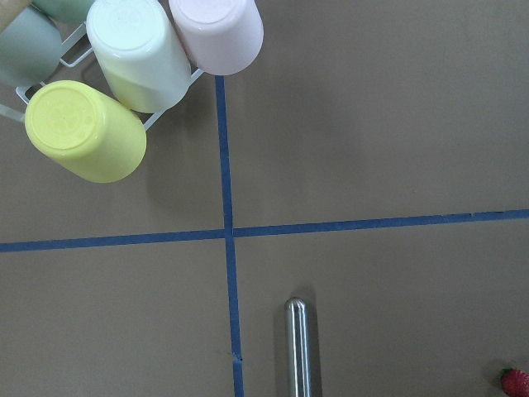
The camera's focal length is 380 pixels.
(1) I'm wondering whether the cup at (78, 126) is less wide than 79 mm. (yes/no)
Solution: yes
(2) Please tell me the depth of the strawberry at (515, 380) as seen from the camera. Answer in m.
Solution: roughly 0.394 m
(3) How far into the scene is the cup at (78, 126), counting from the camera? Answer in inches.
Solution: roughly 10.5 in
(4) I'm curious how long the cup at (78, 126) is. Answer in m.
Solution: roughly 0.097 m
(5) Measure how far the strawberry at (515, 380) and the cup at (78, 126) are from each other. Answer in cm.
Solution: roughly 47.2 cm
